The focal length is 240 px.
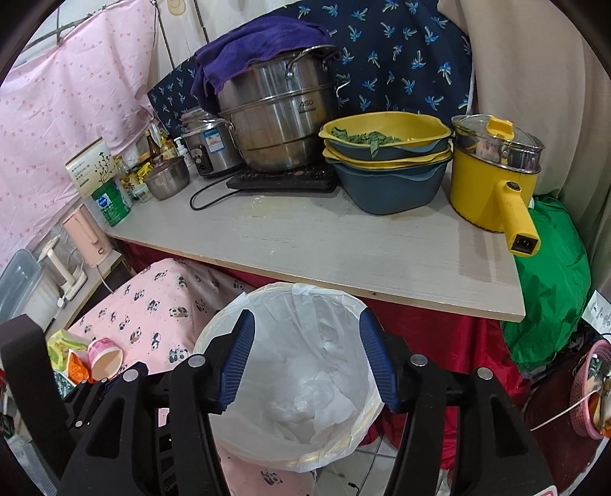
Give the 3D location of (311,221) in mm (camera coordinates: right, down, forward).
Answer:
(8, -64, 425)

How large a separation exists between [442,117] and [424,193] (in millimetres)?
303

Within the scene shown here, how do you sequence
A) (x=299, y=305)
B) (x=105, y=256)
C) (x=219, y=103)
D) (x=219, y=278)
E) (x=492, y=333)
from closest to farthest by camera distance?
(x=299, y=305), (x=492, y=333), (x=219, y=103), (x=219, y=278), (x=105, y=256)

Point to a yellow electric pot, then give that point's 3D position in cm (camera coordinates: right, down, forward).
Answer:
(493,183), at (27.1, -10.7, 25.4)

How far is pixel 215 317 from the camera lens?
320mm

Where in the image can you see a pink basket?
(590, 393)

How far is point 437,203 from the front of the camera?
0.39m

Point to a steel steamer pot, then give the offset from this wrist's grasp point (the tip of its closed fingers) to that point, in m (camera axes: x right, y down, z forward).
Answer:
(275, 126), offset (-0.065, -0.299, 0.295)

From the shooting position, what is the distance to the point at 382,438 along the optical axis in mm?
682

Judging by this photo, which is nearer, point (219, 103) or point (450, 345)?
point (450, 345)

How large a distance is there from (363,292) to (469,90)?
55.2 centimetres

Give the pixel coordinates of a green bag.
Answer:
(550, 290)

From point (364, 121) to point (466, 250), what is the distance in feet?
1.07

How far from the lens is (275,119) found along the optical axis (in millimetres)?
412

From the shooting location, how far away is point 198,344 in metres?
0.29

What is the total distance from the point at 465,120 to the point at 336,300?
0.36 meters

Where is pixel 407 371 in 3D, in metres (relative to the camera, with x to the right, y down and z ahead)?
(0.036, 0.042, 0.074)

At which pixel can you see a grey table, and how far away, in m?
[325,237], 0.384 m

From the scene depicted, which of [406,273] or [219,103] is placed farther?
[219,103]

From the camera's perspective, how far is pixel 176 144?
963mm

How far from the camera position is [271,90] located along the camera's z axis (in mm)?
365

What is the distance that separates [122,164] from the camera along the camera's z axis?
0.79 metres
